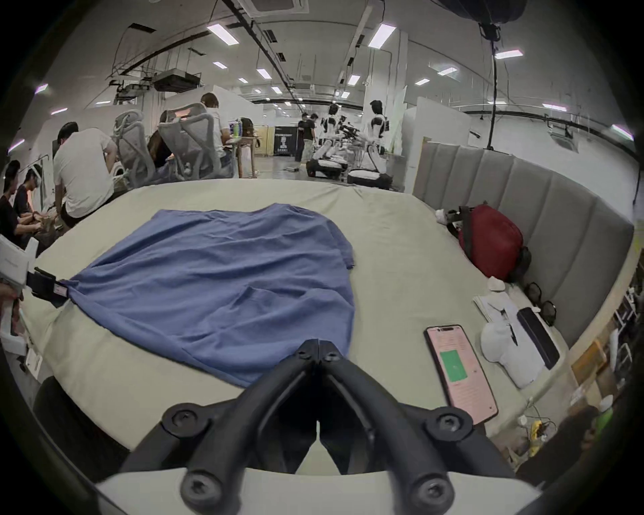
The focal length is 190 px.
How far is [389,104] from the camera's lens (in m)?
4.208

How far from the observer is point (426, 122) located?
7.124 ft

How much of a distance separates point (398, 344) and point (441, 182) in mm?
854

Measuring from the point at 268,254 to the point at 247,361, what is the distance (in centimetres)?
20.2

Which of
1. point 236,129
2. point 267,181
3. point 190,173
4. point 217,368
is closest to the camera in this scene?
point 217,368

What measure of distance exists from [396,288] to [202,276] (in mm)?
339

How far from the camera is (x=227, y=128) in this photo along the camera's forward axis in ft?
4.258

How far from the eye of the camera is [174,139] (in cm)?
96.3

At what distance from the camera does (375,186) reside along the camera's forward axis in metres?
2.773

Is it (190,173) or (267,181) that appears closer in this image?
(267,181)

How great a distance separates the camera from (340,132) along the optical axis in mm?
3086

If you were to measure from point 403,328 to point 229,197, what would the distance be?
2.407ft

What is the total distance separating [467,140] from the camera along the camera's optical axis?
2136 millimetres

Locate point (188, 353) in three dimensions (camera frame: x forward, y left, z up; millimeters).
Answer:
(172, 159, -114)

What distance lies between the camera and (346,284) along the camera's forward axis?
29.8 centimetres

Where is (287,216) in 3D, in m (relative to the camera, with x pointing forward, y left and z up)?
(0.440, 0.081, 0.099)

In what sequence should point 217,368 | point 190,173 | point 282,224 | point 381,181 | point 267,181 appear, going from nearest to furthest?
point 217,368 → point 282,224 → point 267,181 → point 190,173 → point 381,181

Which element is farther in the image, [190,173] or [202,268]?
[190,173]

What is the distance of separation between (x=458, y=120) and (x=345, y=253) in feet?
11.325

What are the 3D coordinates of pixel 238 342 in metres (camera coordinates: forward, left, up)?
(0.202, 0.101, -0.102)

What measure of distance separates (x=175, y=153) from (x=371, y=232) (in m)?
1.637

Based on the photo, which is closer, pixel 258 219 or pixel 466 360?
pixel 466 360

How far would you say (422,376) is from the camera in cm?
18.9
